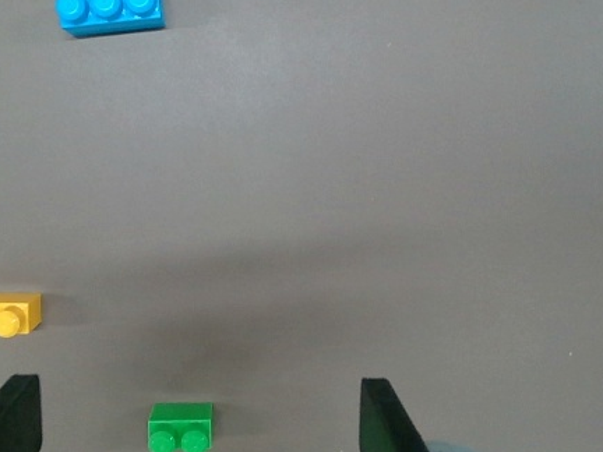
Going left to right through the image, is the yellow block at (4, 314) the first of the yellow block at (4, 314) and the longer blue block at (103, 10) you would count?
Answer:
yes
To drag the longer blue block at (103, 10) toward the middle of the image, which side of it do you hold, left or right?
Answer:
right
To grab the yellow block at (4, 314) from the side while staying clear of the green two-stud block at (179, 423), approach from its left or right side, camera's view?
Answer:
left
